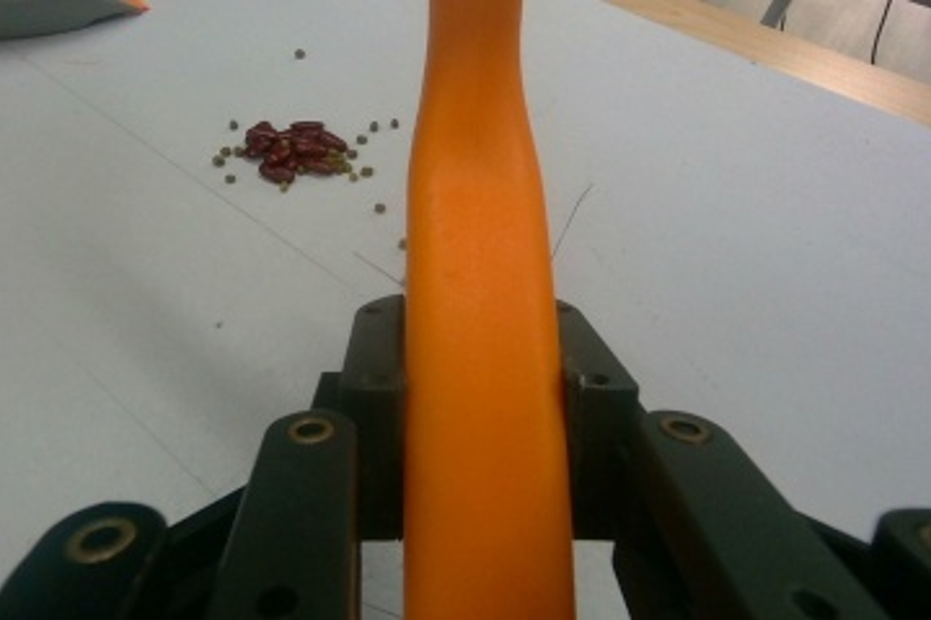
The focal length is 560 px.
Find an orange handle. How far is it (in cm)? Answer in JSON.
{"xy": [487, 484], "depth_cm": 7.4}
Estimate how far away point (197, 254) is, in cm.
23.9
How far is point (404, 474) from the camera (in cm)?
7.9
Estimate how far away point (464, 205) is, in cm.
9.6
